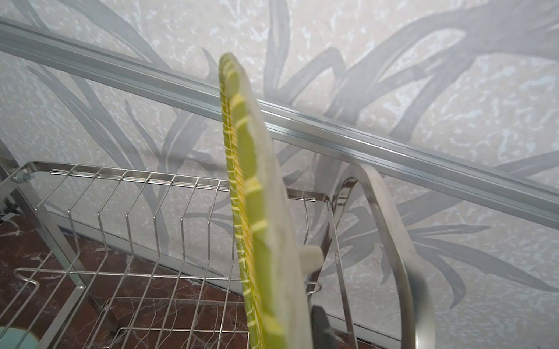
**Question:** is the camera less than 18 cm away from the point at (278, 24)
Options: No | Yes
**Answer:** No

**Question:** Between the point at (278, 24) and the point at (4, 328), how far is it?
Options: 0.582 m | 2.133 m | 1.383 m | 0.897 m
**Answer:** 0.582 m

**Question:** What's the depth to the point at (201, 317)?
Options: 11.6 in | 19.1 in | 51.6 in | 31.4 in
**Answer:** 19.1 in

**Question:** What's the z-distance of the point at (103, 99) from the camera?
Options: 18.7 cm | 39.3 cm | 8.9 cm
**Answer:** 39.3 cm

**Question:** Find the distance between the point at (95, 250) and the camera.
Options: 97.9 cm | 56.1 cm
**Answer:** 56.1 cm

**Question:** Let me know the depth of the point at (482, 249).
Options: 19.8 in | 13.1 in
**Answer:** 13.1 in

